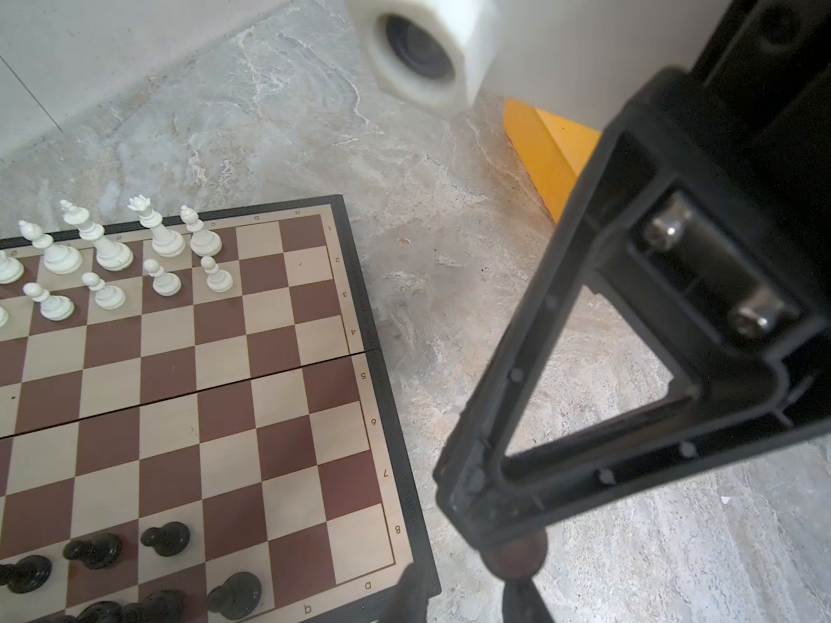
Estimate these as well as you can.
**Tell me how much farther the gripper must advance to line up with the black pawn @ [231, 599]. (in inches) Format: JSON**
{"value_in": 2.4}

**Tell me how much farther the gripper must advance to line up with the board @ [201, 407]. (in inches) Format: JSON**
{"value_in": 5.5}

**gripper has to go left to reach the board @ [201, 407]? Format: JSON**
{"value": true}

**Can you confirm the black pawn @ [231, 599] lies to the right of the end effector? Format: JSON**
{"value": false}

